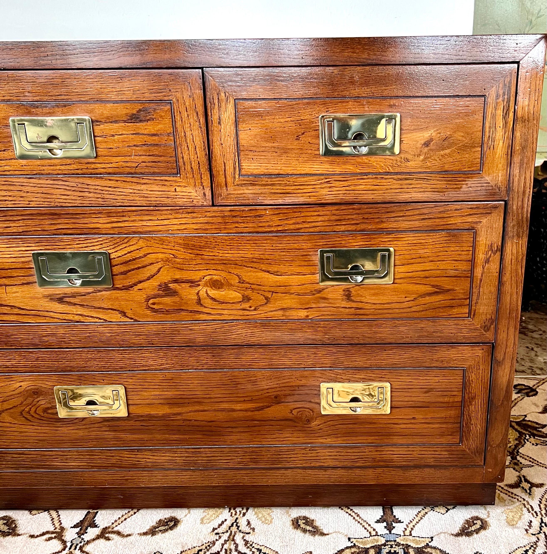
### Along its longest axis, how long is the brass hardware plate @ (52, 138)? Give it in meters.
0.103 meters

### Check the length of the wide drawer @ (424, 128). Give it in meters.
0.384 meters

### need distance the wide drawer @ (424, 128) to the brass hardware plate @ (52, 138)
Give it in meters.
0.475 meters

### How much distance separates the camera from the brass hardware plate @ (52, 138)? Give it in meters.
0.975 meters

